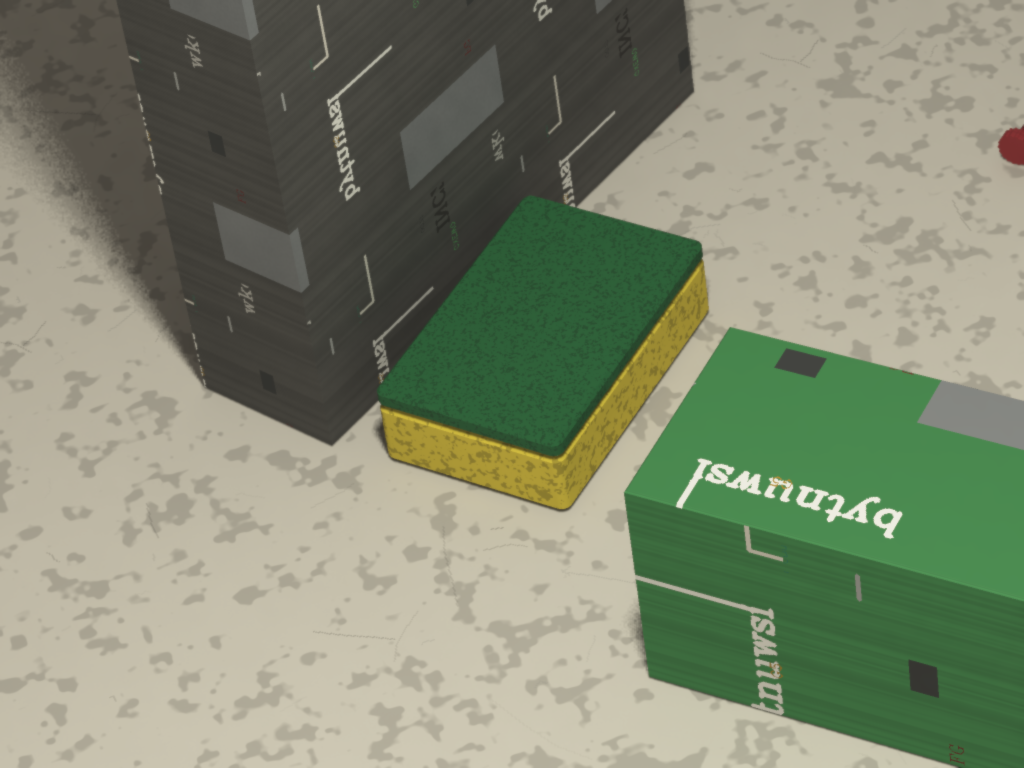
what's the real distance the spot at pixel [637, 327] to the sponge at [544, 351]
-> 0.03 m.
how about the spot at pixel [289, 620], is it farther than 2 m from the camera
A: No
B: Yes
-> A
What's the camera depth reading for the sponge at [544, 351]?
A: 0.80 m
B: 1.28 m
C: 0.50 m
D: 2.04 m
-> B
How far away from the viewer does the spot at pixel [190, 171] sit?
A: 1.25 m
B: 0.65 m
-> A
